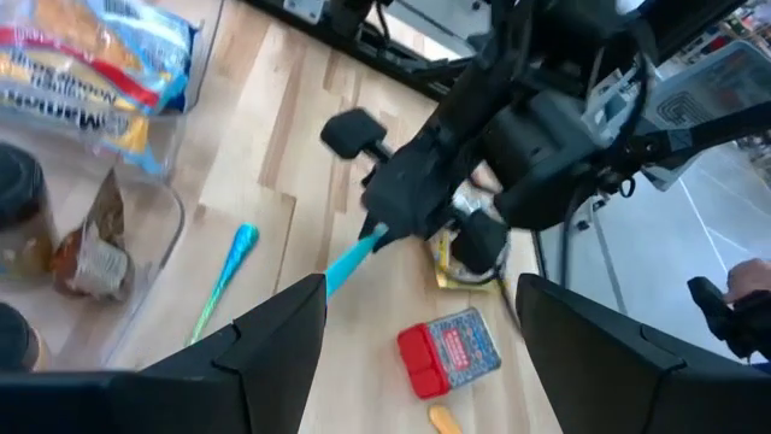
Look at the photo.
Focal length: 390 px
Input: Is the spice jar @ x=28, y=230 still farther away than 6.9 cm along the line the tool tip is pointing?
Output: yes
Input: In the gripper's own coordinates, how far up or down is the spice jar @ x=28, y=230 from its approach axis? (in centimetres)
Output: down: 2.4
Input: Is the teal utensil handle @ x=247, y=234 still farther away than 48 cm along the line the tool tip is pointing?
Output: no
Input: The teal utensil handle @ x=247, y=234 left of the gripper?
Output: yes
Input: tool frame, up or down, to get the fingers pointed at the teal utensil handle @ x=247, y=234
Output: down
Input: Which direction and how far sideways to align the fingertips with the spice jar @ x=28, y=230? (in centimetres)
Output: left: 21.2
